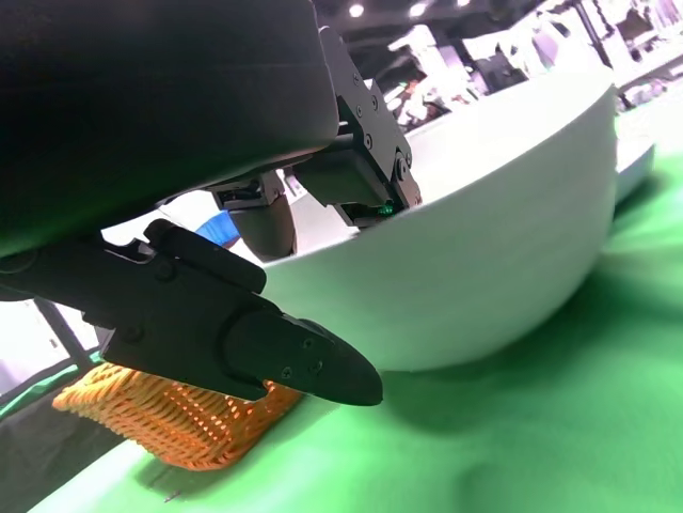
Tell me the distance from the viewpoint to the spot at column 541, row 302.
Looking through the camera, the spot at column 541, row 302 is about 16.2 cm away.

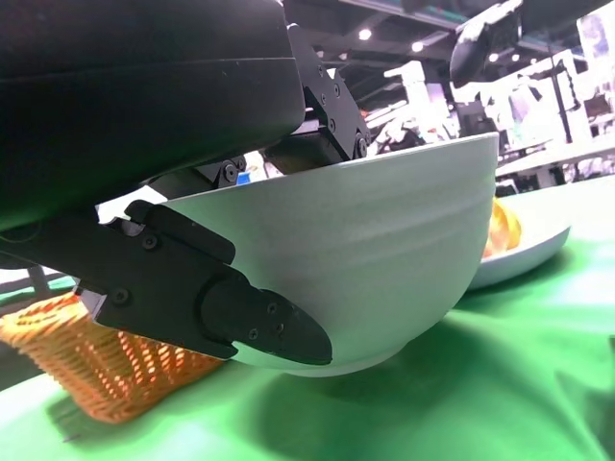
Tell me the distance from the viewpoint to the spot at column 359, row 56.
Looking through the camera, the spot at column 359, row 56 is about 509.3 cm away.

